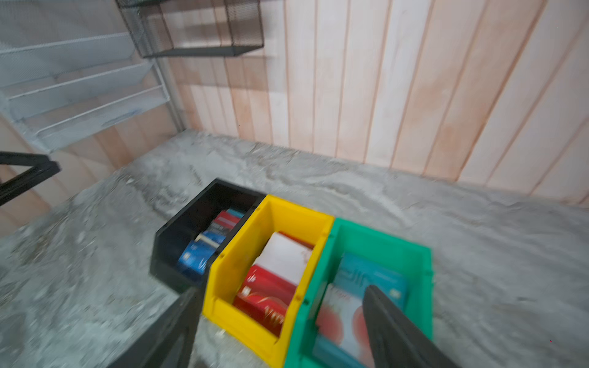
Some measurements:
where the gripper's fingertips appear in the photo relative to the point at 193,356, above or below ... above
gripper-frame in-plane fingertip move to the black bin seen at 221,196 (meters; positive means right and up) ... (-0.12, -0.13)
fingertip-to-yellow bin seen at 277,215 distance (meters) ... 0.27
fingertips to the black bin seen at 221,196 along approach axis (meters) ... 0.30
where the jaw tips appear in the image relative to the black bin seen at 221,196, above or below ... below
